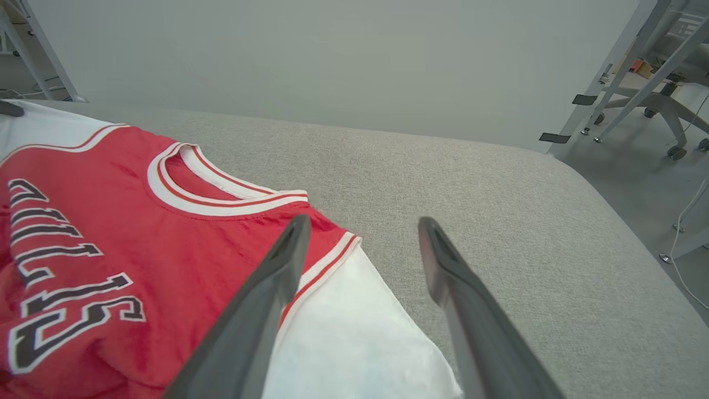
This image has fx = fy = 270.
> please estimate depth for the garment at (138, 221)
A: 0.22 m
B: 0.39 m
A: 0.22 m
> Estimate the camera's range to pixel (497, 263).
A: 0.38 m
B: 0.24 m
B: 0.24 m
> Which is closer to where the photo was taken from, pixel (160, 44) or pixel (600, 122)?
A: pixel (600, 122)
B: pixel (160, 44)
B: pixel (160, 44)
> So how far is the garment at (138, 221) from pixel (99, 83)?
A: 0.68 m
B: 0.36 m
C: 1.27 m
D: 0.19 m
A: 0.68 m
> Is pixel (532, 94) or pixel (410, 350) the nearer one?
A: pixel (532, 94)
B: pixel (410, 350)
B: pixel (410, 350)
> Please tell me the depth of pixel (410, 128) as seen from the camera.
A: 0.63 m
B: 0.42 m
A: 0.63 m
> How far is pixel (99, 83) from me, looking through this camera?
A: 0.63 m
B: 1.18 m
A: 0.63 m
